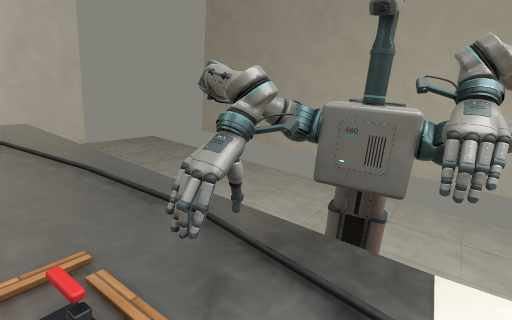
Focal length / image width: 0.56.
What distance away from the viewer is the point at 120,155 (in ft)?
14.14

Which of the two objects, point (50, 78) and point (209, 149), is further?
point (50, 78)

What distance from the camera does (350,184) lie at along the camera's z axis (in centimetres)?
84.3

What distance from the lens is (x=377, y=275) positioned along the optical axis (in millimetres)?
554

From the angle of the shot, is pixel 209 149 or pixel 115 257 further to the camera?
pixel 115 257

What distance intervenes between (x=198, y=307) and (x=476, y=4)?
4.93 metres

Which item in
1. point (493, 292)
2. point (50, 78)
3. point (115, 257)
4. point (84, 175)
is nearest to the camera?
point (115, 257)

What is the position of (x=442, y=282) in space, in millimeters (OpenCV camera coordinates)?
(346, 227, 542)

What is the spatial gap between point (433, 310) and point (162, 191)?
2.311ft

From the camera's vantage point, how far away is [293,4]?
5.15 metres

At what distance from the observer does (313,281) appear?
49.6 centimetres

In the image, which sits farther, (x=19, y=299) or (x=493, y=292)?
(x=493, y=292)

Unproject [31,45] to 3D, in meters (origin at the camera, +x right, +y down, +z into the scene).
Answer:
(-3.057, -1.559, 3.985)

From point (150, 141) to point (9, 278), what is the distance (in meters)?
5.16

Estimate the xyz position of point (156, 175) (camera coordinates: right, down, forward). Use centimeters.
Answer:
(-34.0, 5.3, 100.0)

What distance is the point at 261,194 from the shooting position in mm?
3255

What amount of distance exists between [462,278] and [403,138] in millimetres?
1866

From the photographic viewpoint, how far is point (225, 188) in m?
3.35

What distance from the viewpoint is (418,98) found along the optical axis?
4286 mm

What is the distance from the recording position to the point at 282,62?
5.46m

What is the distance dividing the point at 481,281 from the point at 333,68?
376.9cm

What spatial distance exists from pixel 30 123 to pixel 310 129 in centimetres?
471.7

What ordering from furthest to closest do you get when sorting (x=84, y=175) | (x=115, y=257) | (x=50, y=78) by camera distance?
(x=50, y=78) → (x=84, y=175) → (x=115, y=257)
